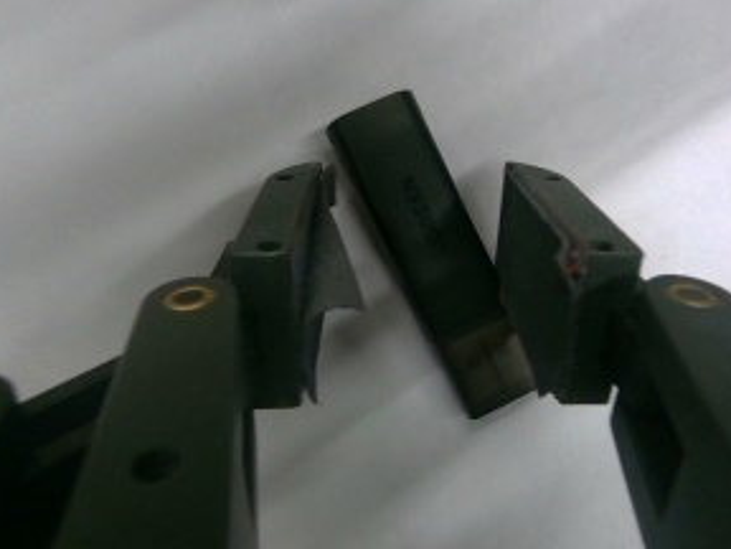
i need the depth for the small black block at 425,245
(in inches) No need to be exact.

4 inches

